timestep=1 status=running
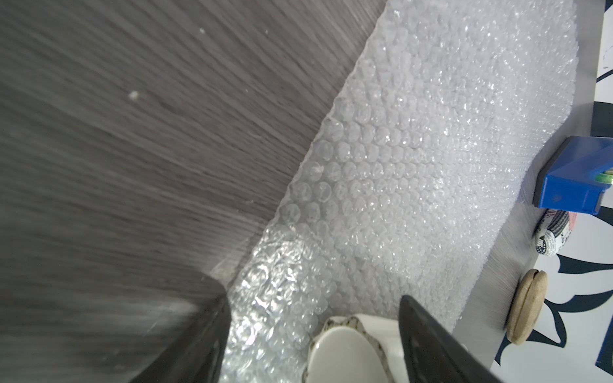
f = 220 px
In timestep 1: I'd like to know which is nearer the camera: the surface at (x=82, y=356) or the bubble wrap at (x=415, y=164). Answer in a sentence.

The surface at (x=82, y=356) is nearer the lens.

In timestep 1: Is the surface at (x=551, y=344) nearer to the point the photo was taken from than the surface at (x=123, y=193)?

No

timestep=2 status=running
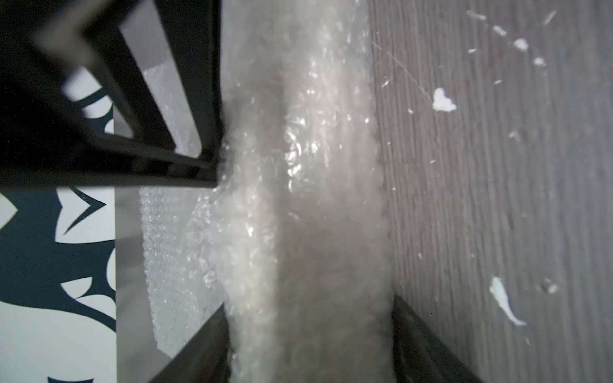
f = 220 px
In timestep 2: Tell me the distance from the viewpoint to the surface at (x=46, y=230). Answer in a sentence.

Its depth is about 36.5 centimetres.

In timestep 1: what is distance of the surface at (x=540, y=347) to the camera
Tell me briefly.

Close to 53.0 centimetres.

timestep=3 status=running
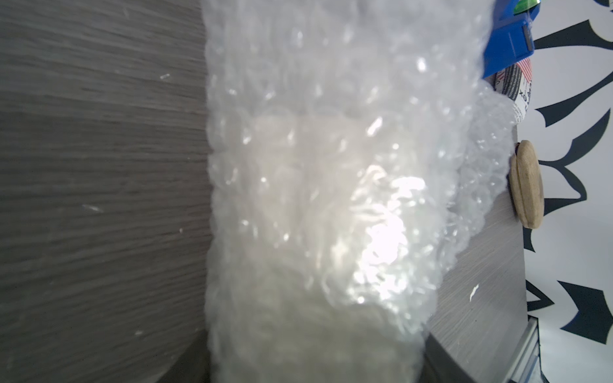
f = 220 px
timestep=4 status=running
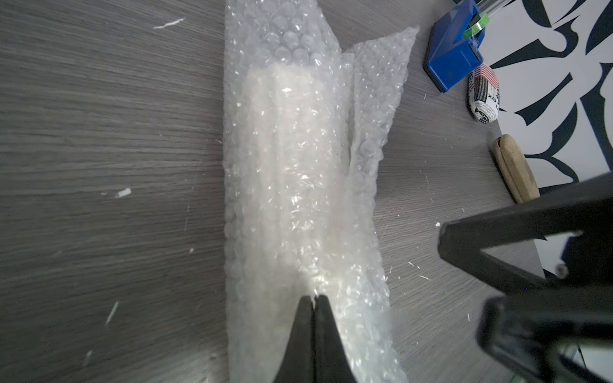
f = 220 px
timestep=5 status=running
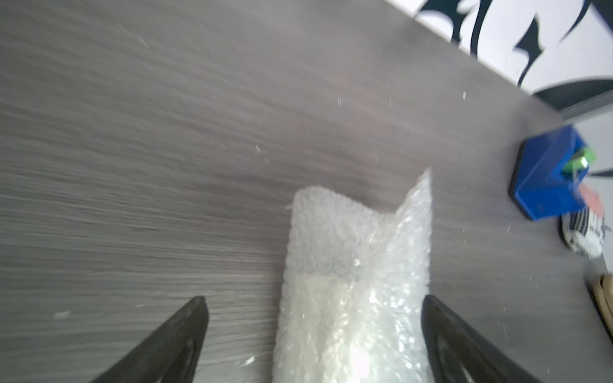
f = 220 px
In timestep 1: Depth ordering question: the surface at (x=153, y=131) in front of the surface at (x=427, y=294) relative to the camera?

Yes

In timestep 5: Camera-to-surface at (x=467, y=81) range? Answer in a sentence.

The depth is 39.9 centimetres.

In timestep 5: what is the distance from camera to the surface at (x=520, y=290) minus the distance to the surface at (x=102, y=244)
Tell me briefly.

17.0 centimetres behind.

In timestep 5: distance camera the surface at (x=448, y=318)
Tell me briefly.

7.9 centimetres, roughly.

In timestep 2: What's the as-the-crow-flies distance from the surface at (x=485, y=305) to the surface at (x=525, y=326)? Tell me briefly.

Roughly 1.1 centimetres in a straight line.

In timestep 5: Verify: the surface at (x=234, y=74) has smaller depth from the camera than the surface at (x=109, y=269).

No

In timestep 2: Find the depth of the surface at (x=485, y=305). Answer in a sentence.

The camera is 8.2 centimetres from the surface at (x=485, y=305).

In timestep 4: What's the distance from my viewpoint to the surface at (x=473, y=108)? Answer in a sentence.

The surface at (x=473, y=108) sits about 42.9 centimetres away.

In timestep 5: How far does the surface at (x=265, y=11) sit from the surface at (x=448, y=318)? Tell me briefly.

Looks like 29.4 centimetres.

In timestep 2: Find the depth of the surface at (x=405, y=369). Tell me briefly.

Depth: 8.2 centimetres.

